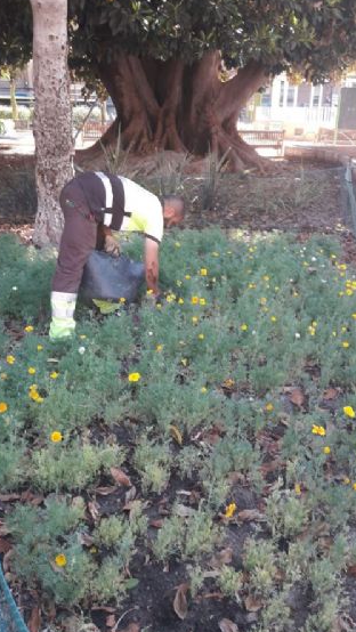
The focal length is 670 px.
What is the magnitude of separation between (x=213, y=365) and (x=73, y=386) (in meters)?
0.83

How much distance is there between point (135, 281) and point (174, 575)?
8.36 feet

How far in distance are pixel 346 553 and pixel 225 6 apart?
30.1 ft

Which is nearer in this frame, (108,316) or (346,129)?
(108,316)

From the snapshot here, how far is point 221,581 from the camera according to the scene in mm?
2580

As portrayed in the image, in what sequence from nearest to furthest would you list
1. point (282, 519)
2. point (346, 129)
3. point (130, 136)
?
point (282, 519) < point (130, 136) < point (346, 129)

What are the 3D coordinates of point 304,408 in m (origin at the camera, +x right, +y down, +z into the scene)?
(0.74, 0.54, 3.93)

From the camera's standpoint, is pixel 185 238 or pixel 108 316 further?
pixel 185 238

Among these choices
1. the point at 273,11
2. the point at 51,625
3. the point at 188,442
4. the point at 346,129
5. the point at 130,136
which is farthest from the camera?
the point at 346,129

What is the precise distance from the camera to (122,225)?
4.48m

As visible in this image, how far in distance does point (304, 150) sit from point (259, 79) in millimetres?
5141

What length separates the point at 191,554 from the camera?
274 cm

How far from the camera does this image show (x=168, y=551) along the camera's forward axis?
2717mm

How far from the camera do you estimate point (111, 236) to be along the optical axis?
16.4 ft

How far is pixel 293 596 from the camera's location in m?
2.63

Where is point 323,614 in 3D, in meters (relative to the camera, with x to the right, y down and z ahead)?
(0.53, 1.08, 2.43)

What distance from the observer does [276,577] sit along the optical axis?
2.66m

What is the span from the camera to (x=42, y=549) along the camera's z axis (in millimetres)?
2549

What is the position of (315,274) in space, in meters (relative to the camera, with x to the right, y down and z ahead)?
(1.23, -0.37, 6.02)

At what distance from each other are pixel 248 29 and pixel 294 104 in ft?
141

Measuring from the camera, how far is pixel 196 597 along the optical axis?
8.49ft

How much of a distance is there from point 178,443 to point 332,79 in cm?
1644
